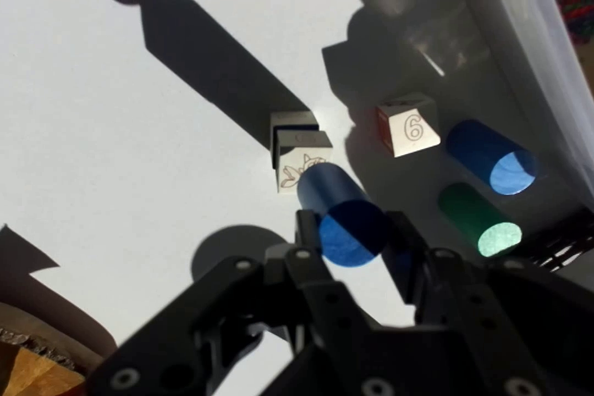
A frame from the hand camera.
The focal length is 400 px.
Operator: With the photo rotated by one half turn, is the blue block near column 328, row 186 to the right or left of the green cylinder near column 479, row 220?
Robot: right
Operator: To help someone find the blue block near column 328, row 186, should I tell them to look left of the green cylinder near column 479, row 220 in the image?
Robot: yes
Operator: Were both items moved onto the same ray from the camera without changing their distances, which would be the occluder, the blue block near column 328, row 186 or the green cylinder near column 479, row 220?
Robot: the blue block
